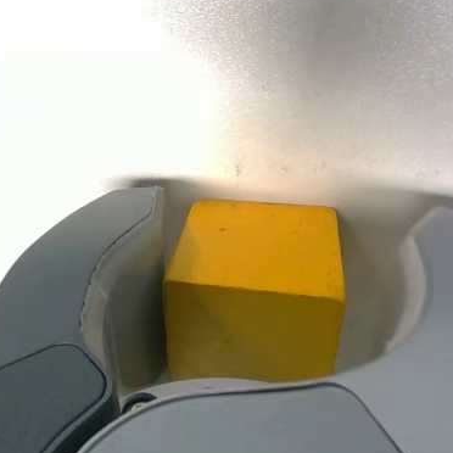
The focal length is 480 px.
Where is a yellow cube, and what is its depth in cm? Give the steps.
Location: (257, 292)
Opposite edges: (163, 289), (345, 291)
Size in pixels = sqrt((345 - 163)^2 + (291 - 289)^2) = 182 px
True size ≈ 4.0 cm
Depth = focal length * true size / size in pixels = 480 * 4.0 / 182 = 10.5 cm
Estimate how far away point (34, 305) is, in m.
0.083
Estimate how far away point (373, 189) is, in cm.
12.6
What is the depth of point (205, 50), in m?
0.118
